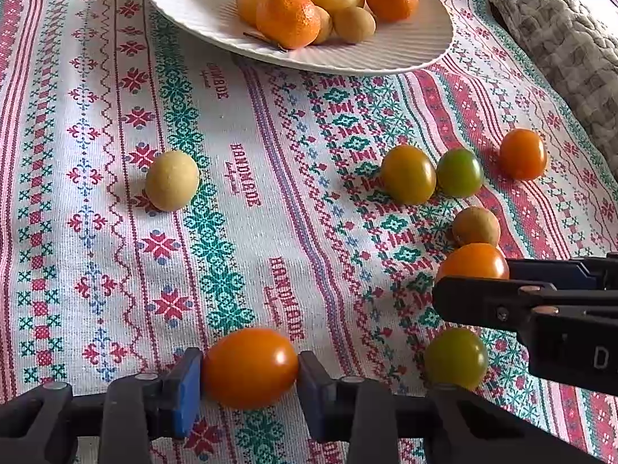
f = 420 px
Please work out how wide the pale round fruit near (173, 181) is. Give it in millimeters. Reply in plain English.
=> A grasp on the pale round fruit near (173, 181) requires a jaw opening of about 25 mm.
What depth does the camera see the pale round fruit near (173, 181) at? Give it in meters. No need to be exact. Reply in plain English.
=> The distance between the lens and the pale round fruit near (173, 181) is 0.19 m.
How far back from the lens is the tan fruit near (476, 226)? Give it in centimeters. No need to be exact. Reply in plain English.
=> From where the picture was taken, the tan fruit near (476, 226) is about 19 cm away.
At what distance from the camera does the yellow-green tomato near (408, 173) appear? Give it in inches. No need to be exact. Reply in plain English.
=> Seen from the camera, the yellow-green tomato near (408, 173) lies at a depth of 8 in.
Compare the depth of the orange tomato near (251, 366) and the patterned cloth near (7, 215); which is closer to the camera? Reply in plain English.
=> Looking at the orange tomato near (251, 366) and the patterned cloth near (7, 215), the camera sits closer to the orange tomato.
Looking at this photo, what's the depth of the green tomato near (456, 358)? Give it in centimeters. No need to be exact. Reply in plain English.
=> From where the picture was taken, the green tomato near (456, 358) is about 16 cm away.
